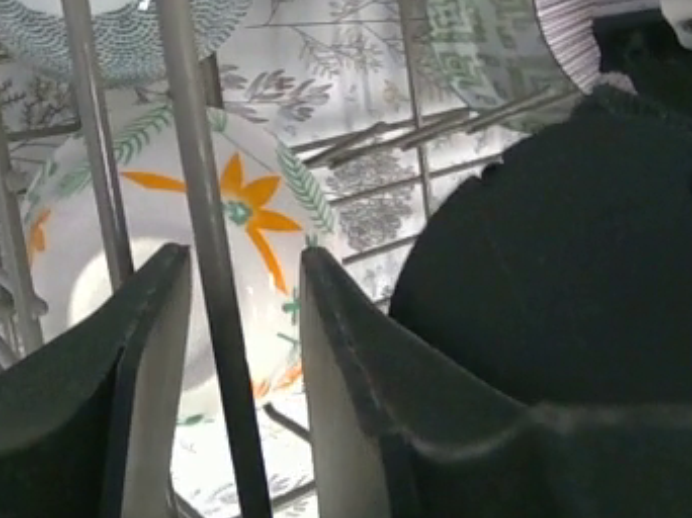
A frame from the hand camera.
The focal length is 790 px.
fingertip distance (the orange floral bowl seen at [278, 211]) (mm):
106
